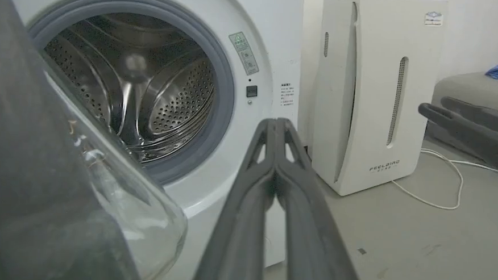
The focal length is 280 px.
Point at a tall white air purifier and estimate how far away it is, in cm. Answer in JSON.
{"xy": [374, 84], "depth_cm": 85.6}
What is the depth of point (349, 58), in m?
0.837
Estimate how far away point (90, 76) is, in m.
0.728
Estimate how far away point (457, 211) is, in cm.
94.1
